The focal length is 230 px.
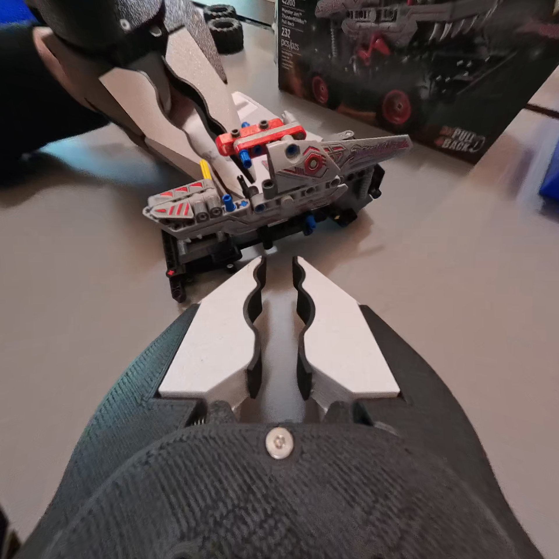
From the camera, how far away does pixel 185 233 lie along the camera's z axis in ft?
0.451

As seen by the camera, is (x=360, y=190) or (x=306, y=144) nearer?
(x=306, y=144)

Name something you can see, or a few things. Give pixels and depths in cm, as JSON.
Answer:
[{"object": "dark set box", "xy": [393, 60], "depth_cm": 22.7}]

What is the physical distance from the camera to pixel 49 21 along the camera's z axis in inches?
5.34

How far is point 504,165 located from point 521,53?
102 mm

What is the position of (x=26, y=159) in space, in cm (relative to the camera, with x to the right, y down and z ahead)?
(-27.5, -13.1, 25.6)

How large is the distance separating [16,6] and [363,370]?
602mm

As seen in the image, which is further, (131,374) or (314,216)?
(314,216)

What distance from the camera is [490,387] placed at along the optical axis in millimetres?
150

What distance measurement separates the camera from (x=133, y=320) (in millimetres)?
173

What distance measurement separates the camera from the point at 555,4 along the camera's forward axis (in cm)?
15.8

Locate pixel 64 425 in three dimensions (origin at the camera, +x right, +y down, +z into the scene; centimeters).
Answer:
(-13.1, 8.9, 14.3)

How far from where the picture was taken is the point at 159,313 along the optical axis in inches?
6.89

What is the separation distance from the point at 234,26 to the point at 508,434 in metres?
0.561

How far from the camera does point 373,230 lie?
210mm

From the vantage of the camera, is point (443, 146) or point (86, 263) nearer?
point (86, 263)

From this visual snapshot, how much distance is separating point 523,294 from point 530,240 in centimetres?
5.9

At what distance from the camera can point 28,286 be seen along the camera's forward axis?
0.185 metres
